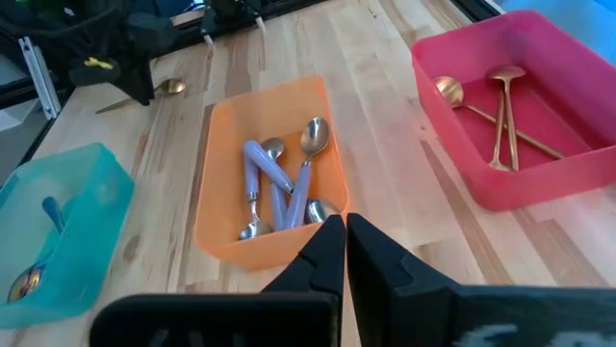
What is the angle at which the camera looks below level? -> 49 deg.
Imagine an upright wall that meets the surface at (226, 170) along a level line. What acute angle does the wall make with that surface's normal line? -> 87 deg.
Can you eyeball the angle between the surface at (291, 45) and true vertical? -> 90 deg.
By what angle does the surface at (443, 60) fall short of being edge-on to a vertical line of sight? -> 6 deg.
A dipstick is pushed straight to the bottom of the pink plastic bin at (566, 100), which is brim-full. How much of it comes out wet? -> 6.3 centimeters.
